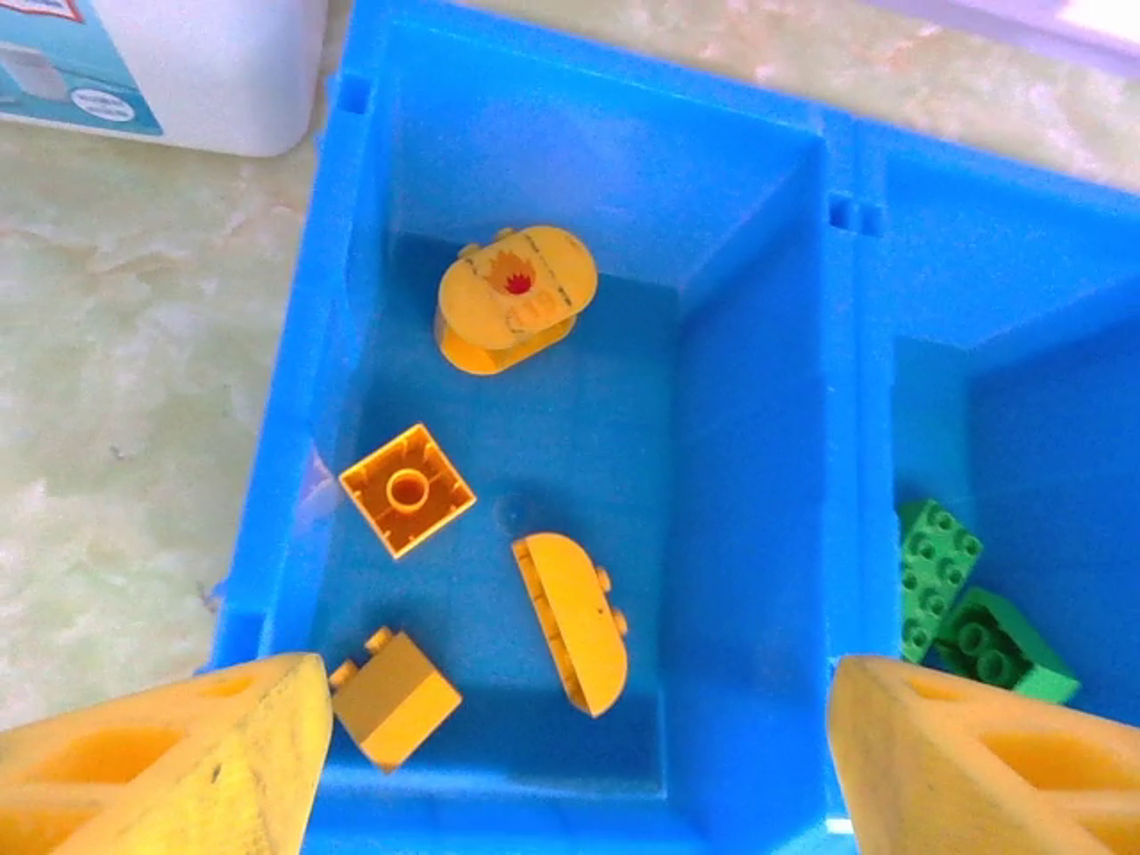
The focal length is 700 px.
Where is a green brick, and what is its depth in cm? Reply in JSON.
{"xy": [939, 551], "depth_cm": 29.4}
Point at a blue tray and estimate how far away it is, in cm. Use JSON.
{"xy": [848, 319], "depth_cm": 20.1}
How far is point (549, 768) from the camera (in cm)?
25.5
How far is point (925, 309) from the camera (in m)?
0.311
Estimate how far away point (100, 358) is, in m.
0.253
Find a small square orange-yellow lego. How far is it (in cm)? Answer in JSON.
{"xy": [389, 702], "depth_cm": 22.1}
